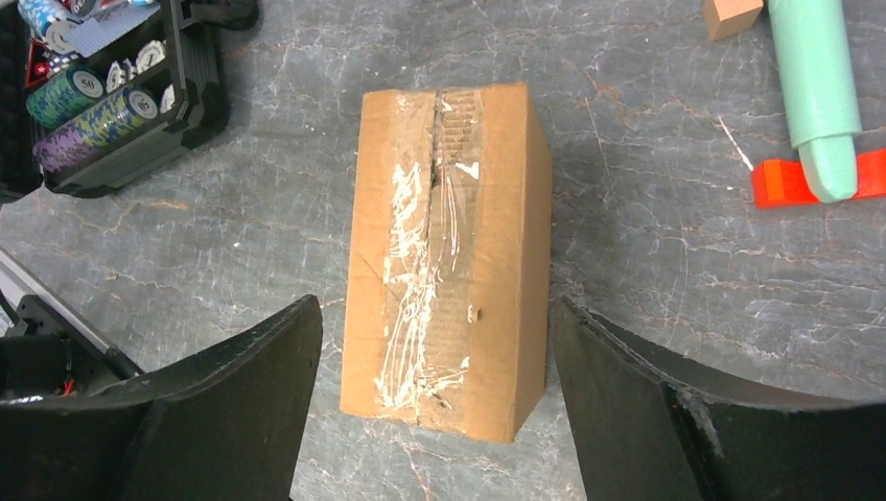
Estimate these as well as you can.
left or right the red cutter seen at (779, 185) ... right
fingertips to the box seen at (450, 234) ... 8 centimeters
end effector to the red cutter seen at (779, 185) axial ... 12 centimeters
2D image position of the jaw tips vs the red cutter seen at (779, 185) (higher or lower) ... lower
